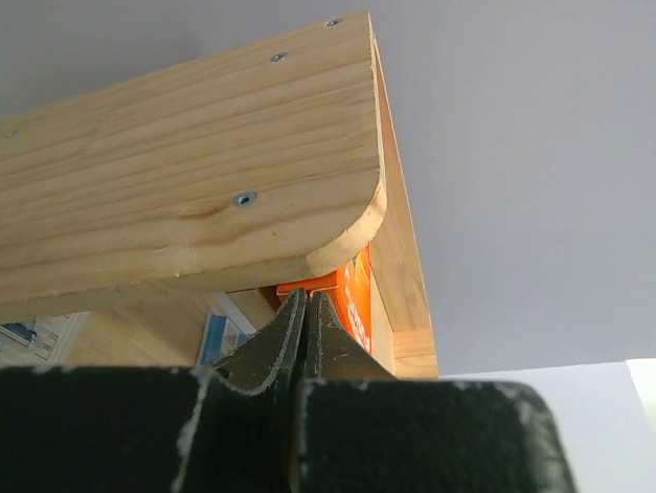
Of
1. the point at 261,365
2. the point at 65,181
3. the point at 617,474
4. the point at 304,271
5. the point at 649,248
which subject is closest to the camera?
the point at 261,365

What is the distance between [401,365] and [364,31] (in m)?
0.391

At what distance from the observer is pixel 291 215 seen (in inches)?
6.31

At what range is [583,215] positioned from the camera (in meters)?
0.551

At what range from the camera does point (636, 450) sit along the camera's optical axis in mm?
808

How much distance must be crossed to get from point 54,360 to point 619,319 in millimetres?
859

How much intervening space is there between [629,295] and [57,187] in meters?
0.811

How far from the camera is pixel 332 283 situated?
0.519ft

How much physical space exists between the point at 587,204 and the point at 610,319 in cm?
33.1

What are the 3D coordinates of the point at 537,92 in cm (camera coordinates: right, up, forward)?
(21.7, 15.9, 42.2)

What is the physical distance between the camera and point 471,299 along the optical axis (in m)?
0.732

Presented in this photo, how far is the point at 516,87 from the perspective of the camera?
0.419 metres

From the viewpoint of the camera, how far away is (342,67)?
8.88 inches

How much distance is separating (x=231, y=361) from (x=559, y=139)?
19.49 inches

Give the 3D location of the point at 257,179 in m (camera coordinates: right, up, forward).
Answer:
(-0.031, 0.030, 0.182)

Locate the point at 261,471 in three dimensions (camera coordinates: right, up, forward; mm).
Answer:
(-10, -33, 59)

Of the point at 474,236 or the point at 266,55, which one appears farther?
the point at 474,236

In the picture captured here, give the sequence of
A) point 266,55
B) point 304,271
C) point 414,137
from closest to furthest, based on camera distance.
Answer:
point 304,271, point 266,55, point 414,137

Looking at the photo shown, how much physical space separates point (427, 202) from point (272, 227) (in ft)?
1.403

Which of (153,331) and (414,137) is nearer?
(153,331)

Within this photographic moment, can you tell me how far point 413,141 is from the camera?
479mm

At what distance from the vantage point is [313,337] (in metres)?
0.097

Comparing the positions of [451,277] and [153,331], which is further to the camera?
[451,277]
